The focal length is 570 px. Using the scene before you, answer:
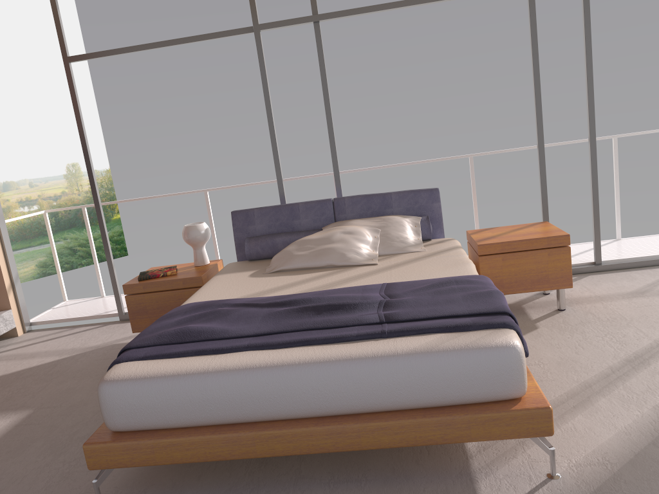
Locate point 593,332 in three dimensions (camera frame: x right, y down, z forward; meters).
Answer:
(1.68, 0.55, 3.64)

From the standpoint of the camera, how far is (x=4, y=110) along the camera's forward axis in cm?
2034

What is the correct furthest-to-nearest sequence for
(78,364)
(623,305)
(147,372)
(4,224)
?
(4,224)
(78,364)
(623,305)
(147,372)

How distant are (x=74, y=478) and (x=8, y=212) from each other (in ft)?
68.0

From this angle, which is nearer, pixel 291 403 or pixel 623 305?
pixel 291 403

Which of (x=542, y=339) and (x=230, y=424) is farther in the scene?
(x=542, y=339)

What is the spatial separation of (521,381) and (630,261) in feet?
10.4

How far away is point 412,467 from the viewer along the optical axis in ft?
8.14

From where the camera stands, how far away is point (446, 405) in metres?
2.33

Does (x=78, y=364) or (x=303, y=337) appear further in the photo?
(x=78, y=364)

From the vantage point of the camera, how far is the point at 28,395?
12.8 ft

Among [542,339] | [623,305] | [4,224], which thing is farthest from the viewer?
[4,224]

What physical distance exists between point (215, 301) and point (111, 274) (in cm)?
242

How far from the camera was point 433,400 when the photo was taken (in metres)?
2.31

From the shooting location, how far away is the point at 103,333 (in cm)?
511

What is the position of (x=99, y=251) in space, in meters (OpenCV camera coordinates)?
(-9.25, 0.17, 22.95)

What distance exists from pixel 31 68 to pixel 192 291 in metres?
20.5

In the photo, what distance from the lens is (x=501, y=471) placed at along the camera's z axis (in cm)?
238

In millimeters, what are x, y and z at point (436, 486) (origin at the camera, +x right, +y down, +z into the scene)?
(435, 980, 2333)

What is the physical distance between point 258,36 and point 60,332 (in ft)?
10.6

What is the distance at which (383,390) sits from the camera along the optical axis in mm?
2313

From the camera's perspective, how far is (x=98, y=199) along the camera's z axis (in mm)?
5192

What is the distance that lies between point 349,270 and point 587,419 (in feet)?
5.47
